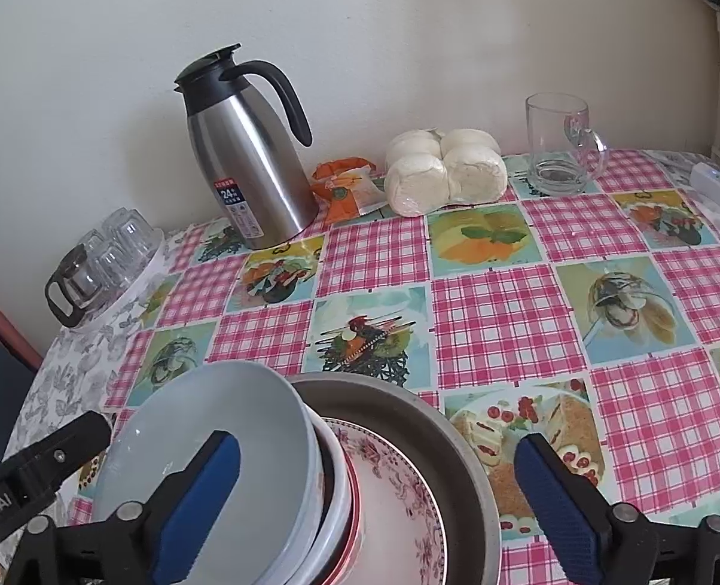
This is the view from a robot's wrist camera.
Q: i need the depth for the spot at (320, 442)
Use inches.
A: 5.3 in
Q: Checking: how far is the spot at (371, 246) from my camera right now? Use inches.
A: 16.7 in
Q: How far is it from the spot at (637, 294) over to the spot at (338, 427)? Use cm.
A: 28.9 cm
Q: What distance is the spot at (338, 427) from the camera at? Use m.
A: 0.218 m
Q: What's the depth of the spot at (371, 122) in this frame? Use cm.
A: 53.1 cm
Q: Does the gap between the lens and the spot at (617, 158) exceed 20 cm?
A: yes
